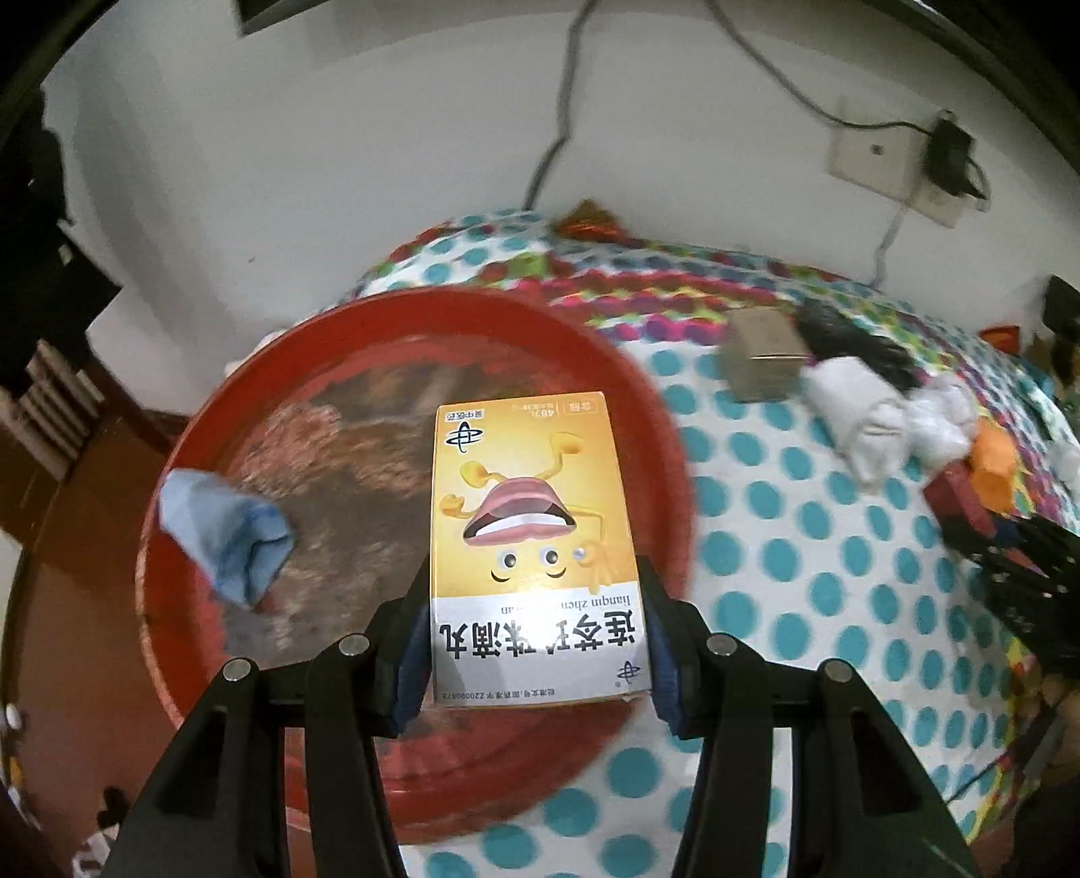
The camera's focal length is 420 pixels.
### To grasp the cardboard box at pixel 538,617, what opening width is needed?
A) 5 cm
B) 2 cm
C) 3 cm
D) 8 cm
A

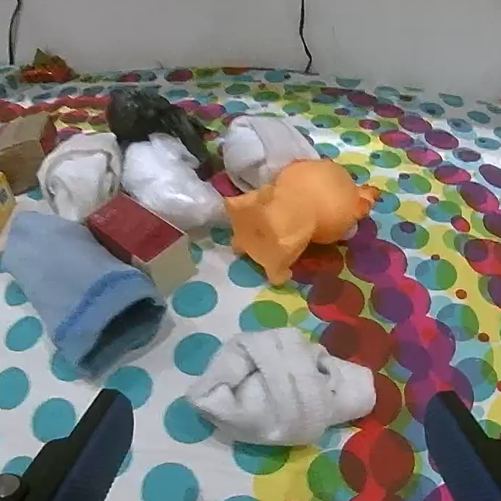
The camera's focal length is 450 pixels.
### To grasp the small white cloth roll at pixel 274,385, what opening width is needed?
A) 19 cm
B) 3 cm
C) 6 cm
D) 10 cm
C

